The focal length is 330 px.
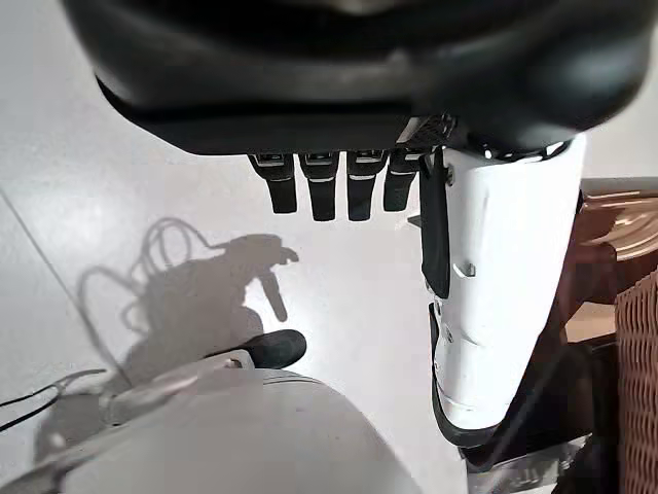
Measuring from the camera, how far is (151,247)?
0.509 metres

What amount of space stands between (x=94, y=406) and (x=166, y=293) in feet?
0.570

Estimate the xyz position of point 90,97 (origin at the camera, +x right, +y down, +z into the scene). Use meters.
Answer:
(-0.366, -0.215, 0.496)

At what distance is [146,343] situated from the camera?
491 millimetres

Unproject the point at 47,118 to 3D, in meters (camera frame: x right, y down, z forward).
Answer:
(-0.412, -0.175, 0.473)

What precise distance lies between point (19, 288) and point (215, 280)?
0.249m

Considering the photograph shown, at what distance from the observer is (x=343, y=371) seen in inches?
22.43

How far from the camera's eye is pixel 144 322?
0.493m

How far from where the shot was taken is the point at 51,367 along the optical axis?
0.456 meters

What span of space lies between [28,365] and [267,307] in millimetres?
323

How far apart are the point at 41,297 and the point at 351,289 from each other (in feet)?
1.483

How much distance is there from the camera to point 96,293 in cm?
47.9

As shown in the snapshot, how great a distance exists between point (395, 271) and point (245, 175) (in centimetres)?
32.1

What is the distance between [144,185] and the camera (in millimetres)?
514

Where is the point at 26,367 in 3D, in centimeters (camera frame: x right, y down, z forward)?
(-41.9, 16.9, 44.8)

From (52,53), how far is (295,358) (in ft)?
1.915

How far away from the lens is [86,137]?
490mm

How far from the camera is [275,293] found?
1.828 ft
